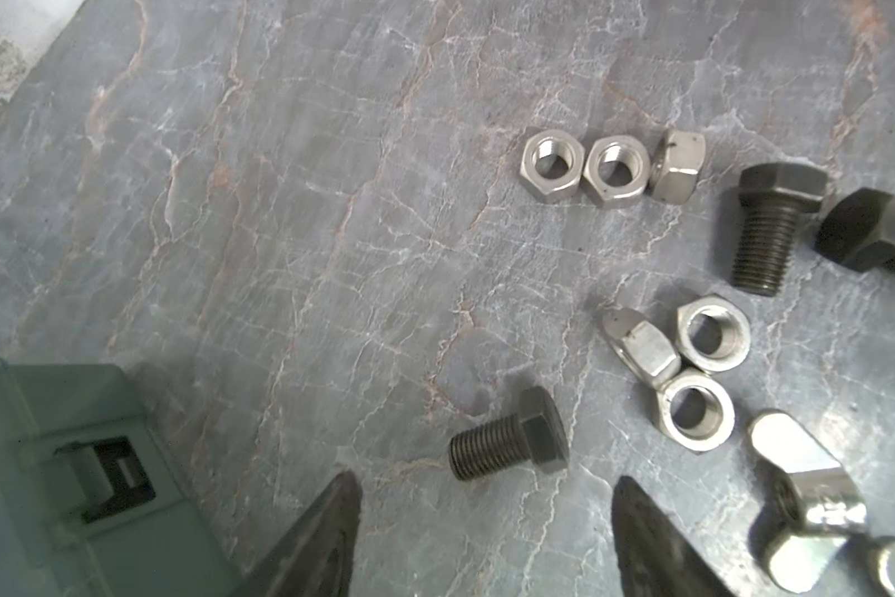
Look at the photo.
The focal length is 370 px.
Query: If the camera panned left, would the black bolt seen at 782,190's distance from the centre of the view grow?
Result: Yes
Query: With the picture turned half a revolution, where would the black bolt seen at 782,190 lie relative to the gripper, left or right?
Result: Left
